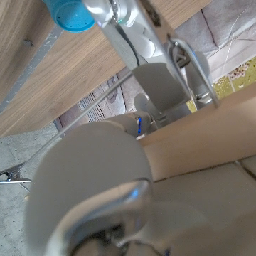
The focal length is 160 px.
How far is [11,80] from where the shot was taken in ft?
1.436

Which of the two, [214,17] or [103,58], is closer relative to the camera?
[214,17]

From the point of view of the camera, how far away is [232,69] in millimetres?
353

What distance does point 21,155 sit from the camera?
86.7cm

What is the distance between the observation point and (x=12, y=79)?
17.07 inches

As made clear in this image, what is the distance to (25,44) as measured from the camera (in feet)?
1.107

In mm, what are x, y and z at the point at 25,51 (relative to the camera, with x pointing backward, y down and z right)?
(-357, -133, -186)

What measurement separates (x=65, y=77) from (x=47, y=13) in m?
0.228

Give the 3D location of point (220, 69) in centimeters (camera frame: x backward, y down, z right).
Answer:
(-37.6, -14.3, 24.1)

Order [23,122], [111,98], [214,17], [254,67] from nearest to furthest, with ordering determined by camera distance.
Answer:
[254,67], [214,17], [111,98], [23,122]

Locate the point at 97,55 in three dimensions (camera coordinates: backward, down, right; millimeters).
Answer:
(-446, -174, -74)

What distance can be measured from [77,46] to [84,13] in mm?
146

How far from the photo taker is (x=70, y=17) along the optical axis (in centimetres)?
24.8

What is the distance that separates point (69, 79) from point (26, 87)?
103mm

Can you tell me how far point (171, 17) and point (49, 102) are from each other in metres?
0.489

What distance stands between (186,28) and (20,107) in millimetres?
557

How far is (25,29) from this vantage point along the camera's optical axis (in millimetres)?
307

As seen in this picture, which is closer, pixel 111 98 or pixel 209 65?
pixel 209 65

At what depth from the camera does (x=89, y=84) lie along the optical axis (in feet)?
2.006

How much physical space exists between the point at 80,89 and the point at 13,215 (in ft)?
1.879

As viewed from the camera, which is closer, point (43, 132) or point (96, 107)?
point (96, 107)

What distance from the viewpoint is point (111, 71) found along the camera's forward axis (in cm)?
57.1

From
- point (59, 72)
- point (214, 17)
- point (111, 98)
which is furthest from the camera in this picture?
point (111, 98)
